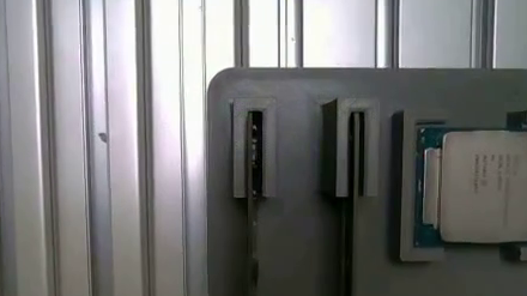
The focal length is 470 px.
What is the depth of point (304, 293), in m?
0.192
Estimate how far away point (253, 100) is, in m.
0.162
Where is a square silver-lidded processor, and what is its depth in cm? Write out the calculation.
Pixel: (489, 167)
Endpoints: (489, 131), (489, 242)
Size in the image = 242 − 131 = 111 px
Real size ≈ 4.2 cm
Depth = focal length × real size ÷ size in the image = 470 × 4.2 ÷ 111 = 17.8 cm
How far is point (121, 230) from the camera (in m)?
0.199
